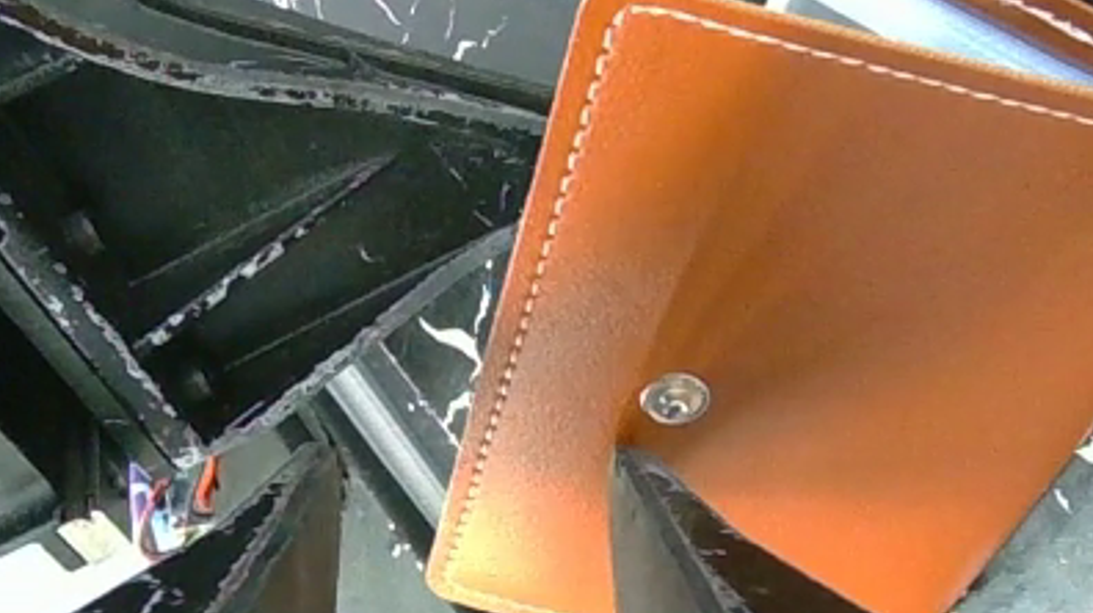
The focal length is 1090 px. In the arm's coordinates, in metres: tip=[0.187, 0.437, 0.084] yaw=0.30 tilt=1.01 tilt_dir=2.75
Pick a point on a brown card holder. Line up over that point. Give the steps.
Brown card holder: pixel (906, 255)
Spot straight below the gripper: (494, 470)
Offset right in the image ≈ 0.042 m
Offset up in the image ≈ 0.033 m
Image right, in the arm's axes = (cos(yaw), sin(yaw)) = (cos(0.30), sin(0.30)) = (0.955, 0.296)
Image up, in the arm's axes = (-sin(yaw), cos(yaw)) = (-0.296, 0.955)
Move = offset right × image right + offset up × image up = 0.042 × (0.955, 0.296) + 0.033 × (-0.296, 0.955) = (0.030, 0.044) m
Target = tip + move = (0.187, 0.437) + (0.030, 0.044) = (0.217, 0.481) m
Length of the move = √(0.030² + 0.044²) = 0.053 m
Lined up before moving (within 0.02 m)? 0.053 ≥ 0.02, so no
